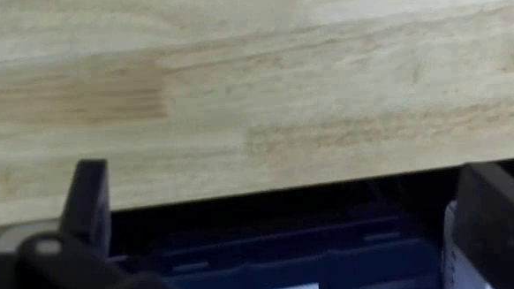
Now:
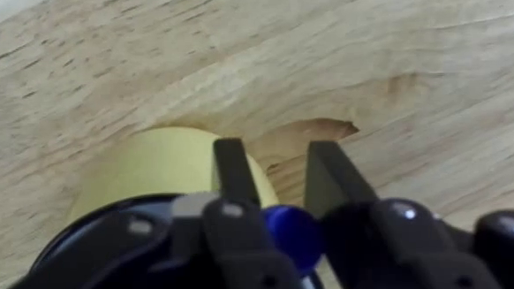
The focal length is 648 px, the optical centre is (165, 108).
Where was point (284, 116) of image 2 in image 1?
out of view
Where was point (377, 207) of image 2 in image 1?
on the gripper
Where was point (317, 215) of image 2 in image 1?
on the gripper
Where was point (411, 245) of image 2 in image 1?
on the gripper
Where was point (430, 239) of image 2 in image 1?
on the gripper
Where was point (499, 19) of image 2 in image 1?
out of view
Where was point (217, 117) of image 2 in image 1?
out of view
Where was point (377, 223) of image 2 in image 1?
on the gripper
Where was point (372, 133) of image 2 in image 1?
out of view
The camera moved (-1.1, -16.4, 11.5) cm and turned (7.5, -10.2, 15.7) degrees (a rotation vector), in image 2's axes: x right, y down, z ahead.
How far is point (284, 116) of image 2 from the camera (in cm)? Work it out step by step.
In image 1: out of view, so can't triangulate
Estimated depth ≈ 26.5 cm
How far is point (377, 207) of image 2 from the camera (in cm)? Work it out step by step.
In image 1: it moves with the camera, so can't triangulate
Estimated depth ≈ 12.9 cm
